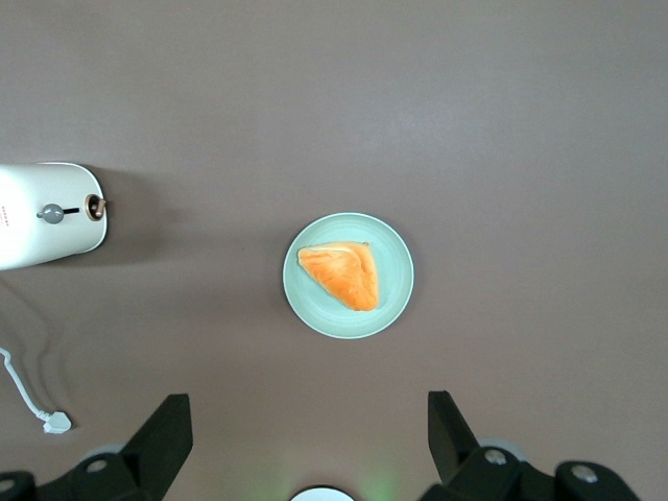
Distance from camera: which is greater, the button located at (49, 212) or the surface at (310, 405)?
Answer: the surface at (310, 405)
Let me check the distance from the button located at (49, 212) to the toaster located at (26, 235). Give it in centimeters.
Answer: around 3.6 centimeters
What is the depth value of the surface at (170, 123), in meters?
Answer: around 0.597 meters
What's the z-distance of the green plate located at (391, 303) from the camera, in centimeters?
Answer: around 63.3 centimeters
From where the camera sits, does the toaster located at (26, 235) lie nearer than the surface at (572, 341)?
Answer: yes
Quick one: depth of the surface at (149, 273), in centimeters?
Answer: around 64.3 centimeters
